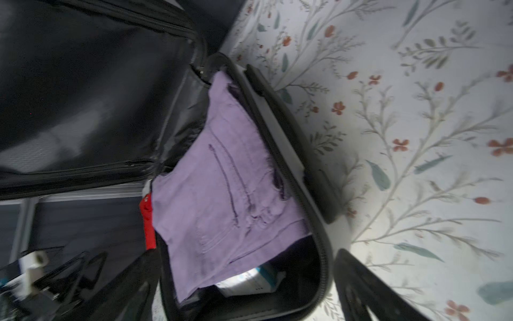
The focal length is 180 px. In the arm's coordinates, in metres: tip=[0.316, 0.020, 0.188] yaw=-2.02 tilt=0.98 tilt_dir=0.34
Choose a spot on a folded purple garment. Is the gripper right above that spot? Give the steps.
Folded purple garment: pixel (221, 188)
Spot straight below the gripper: (315, 232)
Gap right in the image ≈ -0.156 m
Gap up in the image ≈ 0.033 m
Image right, in the arm's axes = (cos(yaw), sin(yaw)) = (cos(-2.02), sin(-2.02)) = (-0.434, -0.901)
Image up, in the arm's axes = (-sin(yaw), cos(yaw)) = (0.901, -0.434)
Move = gap right × image right + gap up × image up = -0.156 × (-0.434, -0.901) + 0.033 × (0.901, -0.434) = (0.097, 0.126) m
Target = tip + move = (0.316, 0.020) + (0.097, 0.126) = (0.413, 0.146) m
Length of the move = √(0.097² + 0.126²) = 0.159 m
Lined up (within 0.02 m)? 0.159 ≥ 0.02, so no
